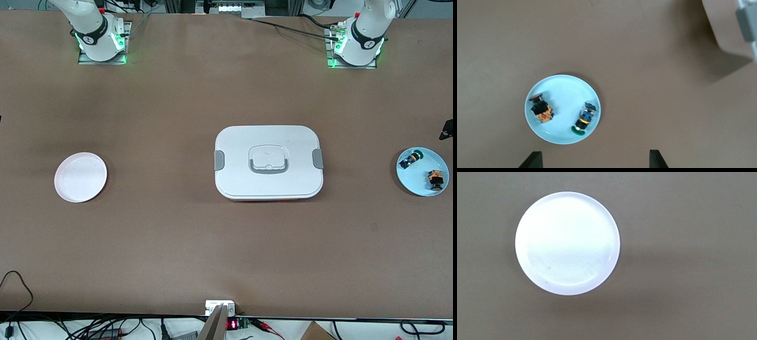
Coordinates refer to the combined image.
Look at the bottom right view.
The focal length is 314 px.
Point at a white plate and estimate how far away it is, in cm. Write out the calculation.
Position in the image: (568, 242)
Endpoints: (515, 243), (619, 243)
Span in pixels = 619 - 515 = 104 px
Real span ~ 18.5 cm
Depth = focal length * real span / span in pixels = 314 * 18.5 / 104 = 55.9 cm
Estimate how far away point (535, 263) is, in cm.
56.8
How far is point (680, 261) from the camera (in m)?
0.581
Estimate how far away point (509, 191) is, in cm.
55.4
